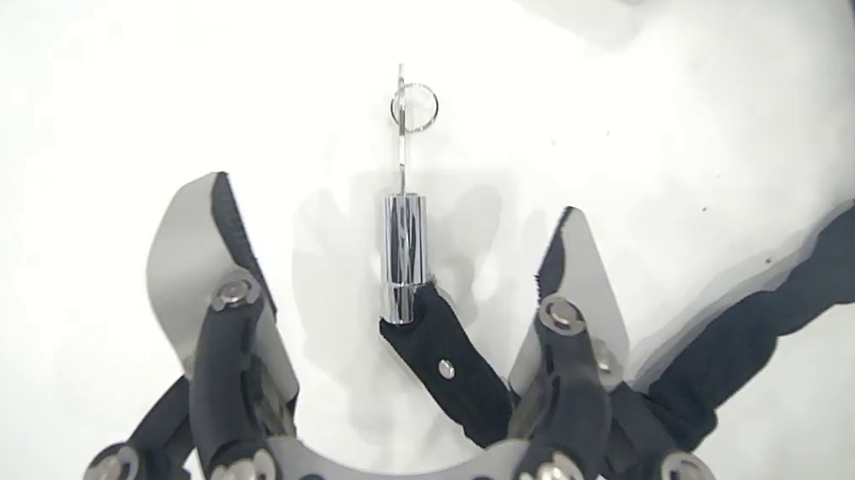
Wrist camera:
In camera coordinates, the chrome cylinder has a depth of 15.6 cm.
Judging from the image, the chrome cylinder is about 4.9 cm long.
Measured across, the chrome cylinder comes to 1.7 cm.
